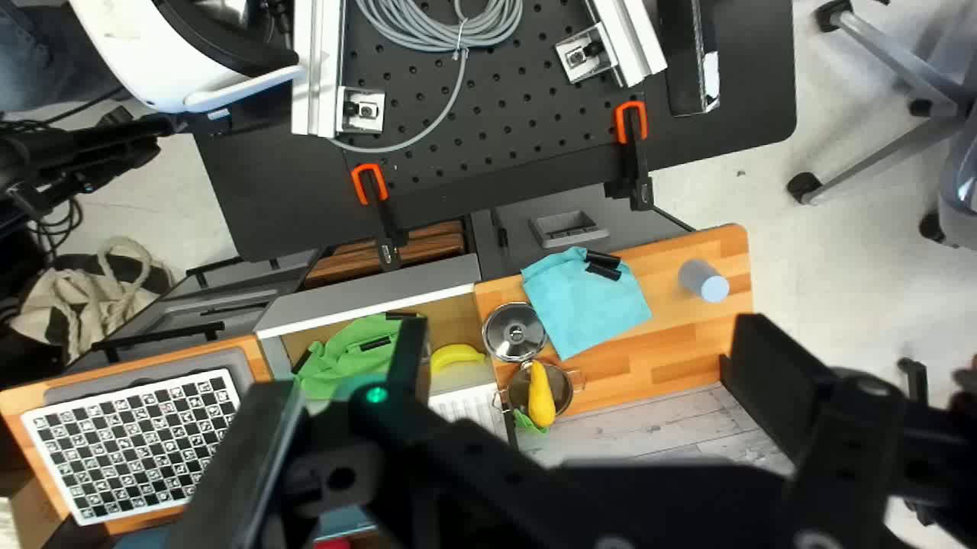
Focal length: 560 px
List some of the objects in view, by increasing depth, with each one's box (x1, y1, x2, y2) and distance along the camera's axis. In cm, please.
1. blue cloth: [522, 247, 652, 360], 76.5 cm
2. yellow squash: [528, 360, 556, 428], 80.0 cm
3. black and white checkerboard: [21, 369, 239, 525], 81.2 cm
4. metal pot lid: [482, 302, 547, 362], 81.3 cm
5. metal pot: [497, 361, 586, 416], 83.1 cm
6. green cloth: [296, 314, 401, 400], 90.6 cm
7. yellow banana: [431, 344, 485, 373], 92.7 cm

